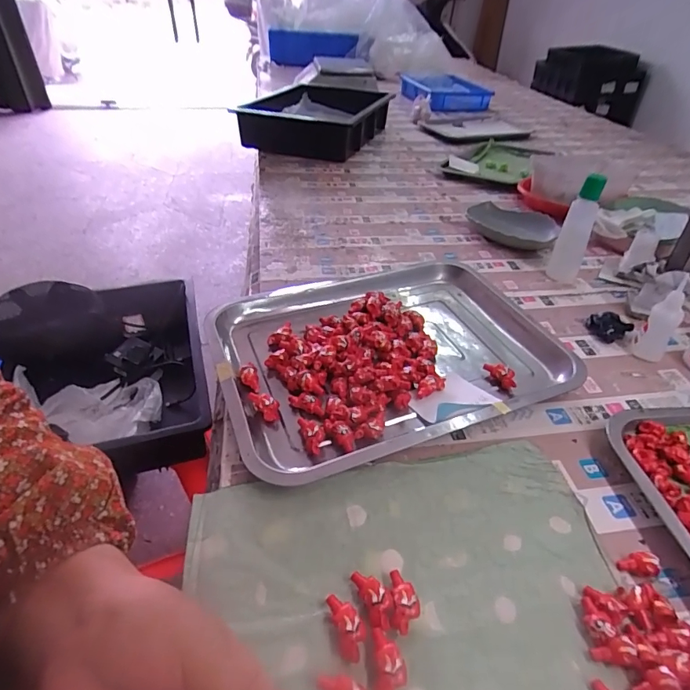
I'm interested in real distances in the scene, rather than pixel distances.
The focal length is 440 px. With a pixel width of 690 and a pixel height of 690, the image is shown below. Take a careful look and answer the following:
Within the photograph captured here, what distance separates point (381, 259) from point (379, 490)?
0.391m

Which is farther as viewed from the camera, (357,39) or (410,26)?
(357,39)

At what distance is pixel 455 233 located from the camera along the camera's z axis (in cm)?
74.9

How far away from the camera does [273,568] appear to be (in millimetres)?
310

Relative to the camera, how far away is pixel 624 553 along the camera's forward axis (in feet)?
1.079

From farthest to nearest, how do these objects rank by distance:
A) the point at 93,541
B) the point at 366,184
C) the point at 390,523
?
the point at 366,184 > the point at 390,523 > the point at 93,541

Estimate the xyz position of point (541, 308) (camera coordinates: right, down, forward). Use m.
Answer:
(0.249, -0.046, 0.563)

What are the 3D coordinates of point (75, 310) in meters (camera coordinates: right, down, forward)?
(-0.490, -0.063, 0.808)

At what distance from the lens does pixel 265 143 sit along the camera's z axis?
3.609 feet

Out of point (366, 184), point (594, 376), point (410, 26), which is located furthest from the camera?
point (410, 26)

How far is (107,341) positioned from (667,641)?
2.836ft

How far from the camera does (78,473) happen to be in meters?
0.268

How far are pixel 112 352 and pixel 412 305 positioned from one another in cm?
56.9

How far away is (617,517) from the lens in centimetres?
35.1

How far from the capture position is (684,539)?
1.060 ft

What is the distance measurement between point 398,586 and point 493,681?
0.241 ft

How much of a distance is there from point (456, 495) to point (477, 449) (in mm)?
52

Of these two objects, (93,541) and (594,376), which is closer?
(93,541)

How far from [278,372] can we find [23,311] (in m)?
0.617

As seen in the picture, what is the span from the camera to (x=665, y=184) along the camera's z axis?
95.3 centimetres

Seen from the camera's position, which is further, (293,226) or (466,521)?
(293,226)

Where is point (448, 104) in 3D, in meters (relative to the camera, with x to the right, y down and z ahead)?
(0.362, -0.844, 1.560)

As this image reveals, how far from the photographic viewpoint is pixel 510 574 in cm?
31.4
